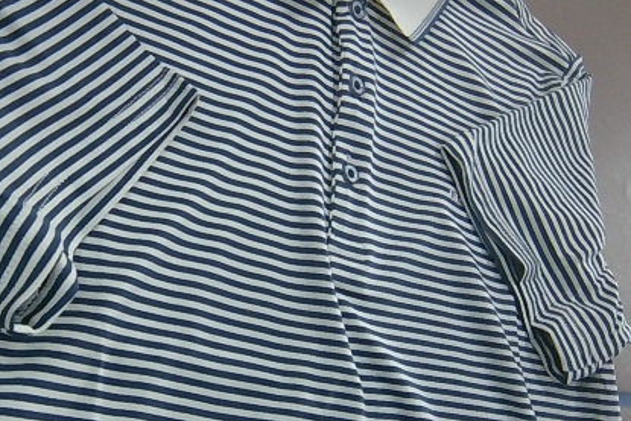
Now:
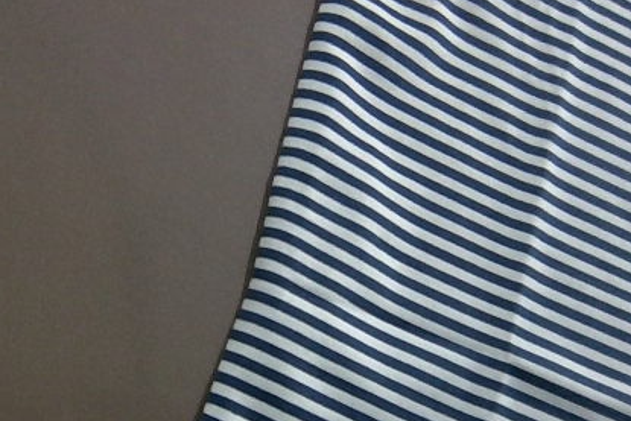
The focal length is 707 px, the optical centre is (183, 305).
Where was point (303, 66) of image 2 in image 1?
out of view
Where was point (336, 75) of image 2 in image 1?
out of view
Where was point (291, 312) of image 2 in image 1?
out of view
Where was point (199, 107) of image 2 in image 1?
out of view
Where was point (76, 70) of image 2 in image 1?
out of view
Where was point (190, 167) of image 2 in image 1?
out of view
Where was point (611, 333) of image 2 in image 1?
out of view
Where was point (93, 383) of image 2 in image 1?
out of view
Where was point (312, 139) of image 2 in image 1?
out of view
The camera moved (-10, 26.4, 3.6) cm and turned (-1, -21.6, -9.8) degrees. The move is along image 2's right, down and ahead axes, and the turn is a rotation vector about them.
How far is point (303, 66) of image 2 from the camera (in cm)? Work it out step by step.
Match in image 1: out of view, so can't triangulate
Depth ~ 21.5 cm
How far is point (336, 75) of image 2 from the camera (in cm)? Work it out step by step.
Match in image 1: out of view, so can't triangulate
Depth ~ 21.3 cm
